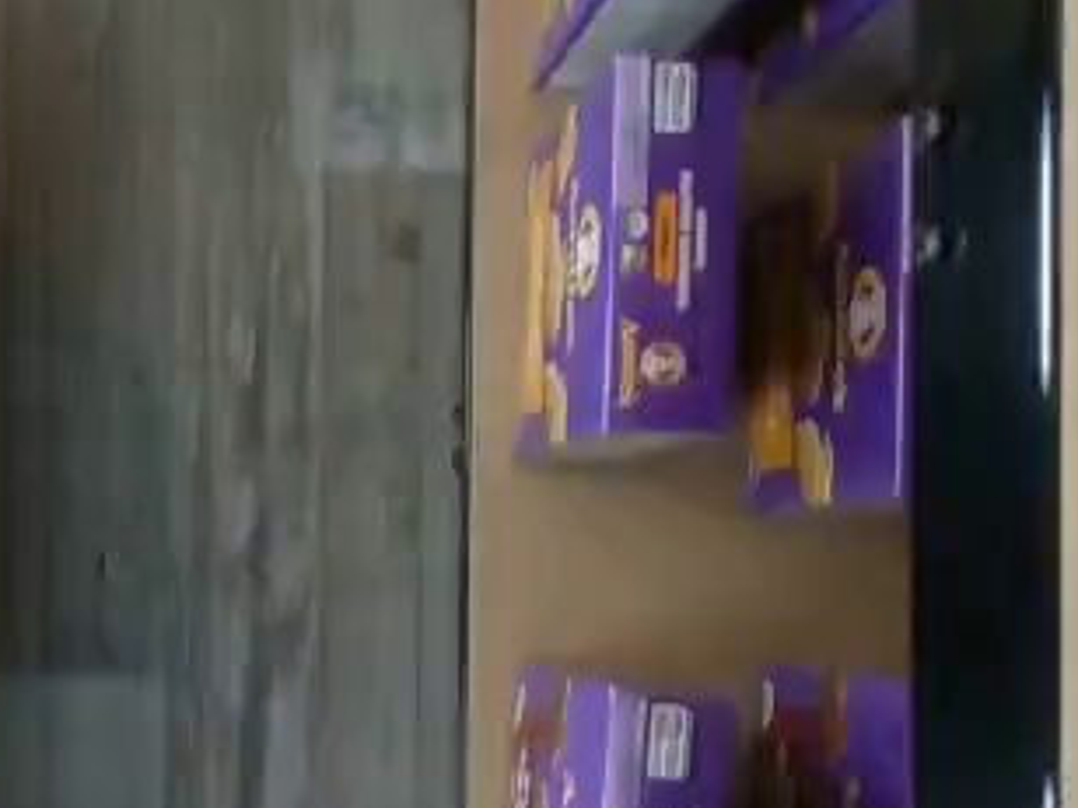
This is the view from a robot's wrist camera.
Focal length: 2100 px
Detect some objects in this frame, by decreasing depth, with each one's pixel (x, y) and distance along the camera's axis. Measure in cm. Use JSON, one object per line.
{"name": "purple box", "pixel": [834, 267], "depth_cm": 83.7}
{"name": "purple box", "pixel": [642, 323], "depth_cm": 75.7}

